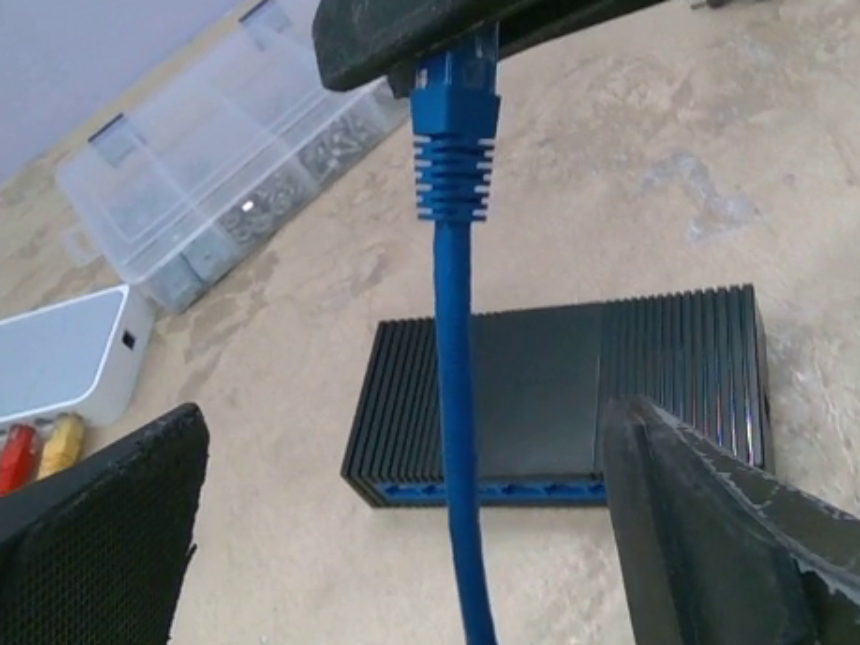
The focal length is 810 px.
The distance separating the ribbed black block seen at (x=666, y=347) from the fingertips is thirteen centimetres.
